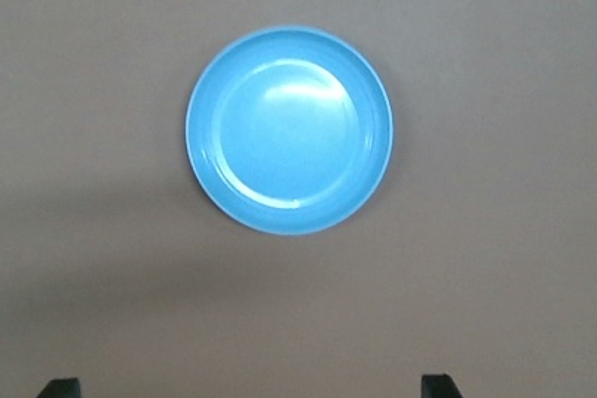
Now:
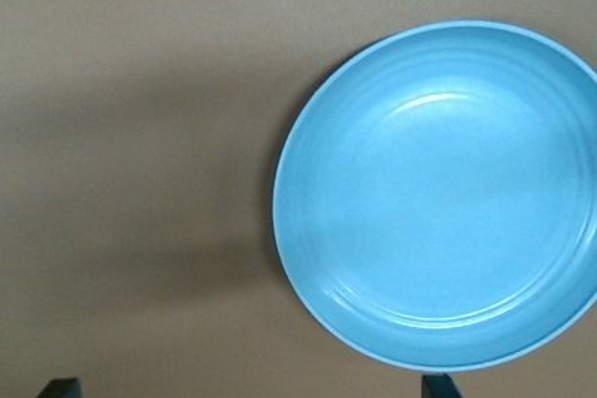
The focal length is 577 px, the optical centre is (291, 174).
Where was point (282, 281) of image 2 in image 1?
[189, 173]
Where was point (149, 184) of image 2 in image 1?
[117, 103]
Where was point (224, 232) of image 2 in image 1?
[158, 138]
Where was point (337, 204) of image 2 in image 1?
[226, 127]
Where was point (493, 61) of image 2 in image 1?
[320, 54]
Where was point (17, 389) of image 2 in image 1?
[12, 227]
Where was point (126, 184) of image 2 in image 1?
[104, 101]
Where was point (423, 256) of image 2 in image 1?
[274, 165]
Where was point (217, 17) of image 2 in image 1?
[170, 11]
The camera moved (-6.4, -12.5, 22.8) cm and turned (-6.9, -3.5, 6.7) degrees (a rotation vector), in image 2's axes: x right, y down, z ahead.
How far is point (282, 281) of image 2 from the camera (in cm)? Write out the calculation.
Same point in image 1: (189, 173)
Lens distortion: small
Without the rotation = (189, 173) rotated by (6.9, 3.5, -6.7) degrees = (221, 113)
Shift in y = 113 - 281 = -168 px
Pixels from centre = 113 - 174 = -61 px
Depth = (focal length * move down - pixels from centre * move ahead) / shift = (577 * (-12.5) - (-61) * 22.8) / (-168) = (-7212.5 - (-1390.8)) / (-168) = -5821.7 / (-168) = 34.7 cm
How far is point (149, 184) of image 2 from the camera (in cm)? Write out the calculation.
Same point in image 1: (117, 103)
Lens distortion: small
Without the rotation = (117, 103) rotated by (6.9, 3.5, -6.7) degrees = (141, 52)
Shift in y = 52 - 184 = -132 px
Pixels from centre = 52 - 174 = -122 px
Depth = (focal length * move down - pixels from centre * move ahead) / shift = (577 * (-12.5) - (-122) * 22.8) / (-132) = (-7212.5 - (-2781.6)) / (-132) = -4430.9 / (-132) = 33.6 cm
